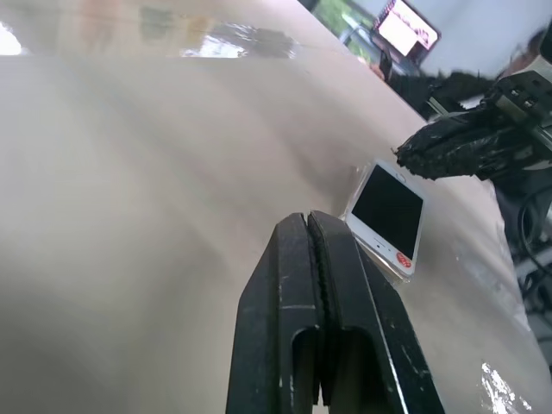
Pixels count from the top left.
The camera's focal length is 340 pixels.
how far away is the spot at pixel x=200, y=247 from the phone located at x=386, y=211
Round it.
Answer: ~6 inches
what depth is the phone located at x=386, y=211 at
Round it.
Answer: ~10 inches
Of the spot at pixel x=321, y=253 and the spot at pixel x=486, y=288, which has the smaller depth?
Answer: The spot at pixel x=321, y=253
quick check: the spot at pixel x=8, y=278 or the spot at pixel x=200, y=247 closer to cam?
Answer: The spot at pixel x=8, y=278
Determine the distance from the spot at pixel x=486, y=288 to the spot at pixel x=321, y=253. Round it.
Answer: ~11 inches
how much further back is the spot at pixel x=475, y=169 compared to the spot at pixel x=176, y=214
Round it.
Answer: ~3 inches
